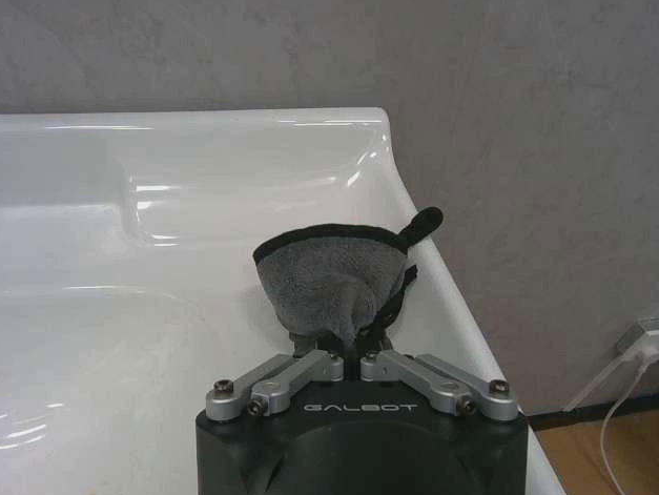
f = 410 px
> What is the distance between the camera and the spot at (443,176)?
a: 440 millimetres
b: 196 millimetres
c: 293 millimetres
a
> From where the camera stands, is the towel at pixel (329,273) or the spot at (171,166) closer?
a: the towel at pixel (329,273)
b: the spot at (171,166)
a
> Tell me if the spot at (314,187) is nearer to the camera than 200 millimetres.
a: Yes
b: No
b
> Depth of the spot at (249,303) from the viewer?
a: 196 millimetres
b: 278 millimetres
b
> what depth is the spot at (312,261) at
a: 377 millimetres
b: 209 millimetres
b
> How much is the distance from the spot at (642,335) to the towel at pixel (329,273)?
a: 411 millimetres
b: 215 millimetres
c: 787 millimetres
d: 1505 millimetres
c
